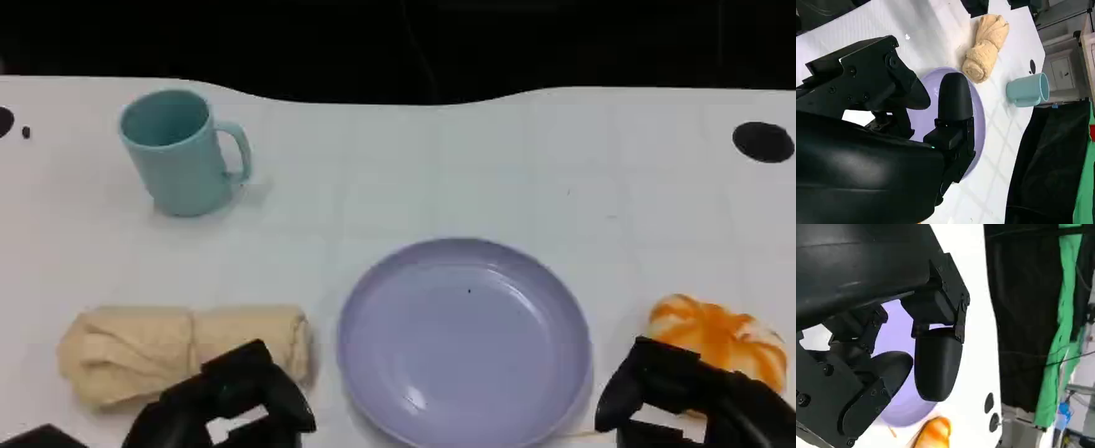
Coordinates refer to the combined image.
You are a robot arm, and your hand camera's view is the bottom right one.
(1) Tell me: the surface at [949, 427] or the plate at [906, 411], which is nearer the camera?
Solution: The plate at [906, 411], by the look of it.
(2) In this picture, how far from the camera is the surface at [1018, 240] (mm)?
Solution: Maybe 870 mm.
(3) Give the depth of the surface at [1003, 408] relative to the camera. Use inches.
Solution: 40.4 in from the camera.
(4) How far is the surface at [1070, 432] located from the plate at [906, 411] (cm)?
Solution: Around 186.6 cm, point to point.
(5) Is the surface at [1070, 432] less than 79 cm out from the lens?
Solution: no
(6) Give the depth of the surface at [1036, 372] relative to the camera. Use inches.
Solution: Roughly 36.5 in from the viewpoint.
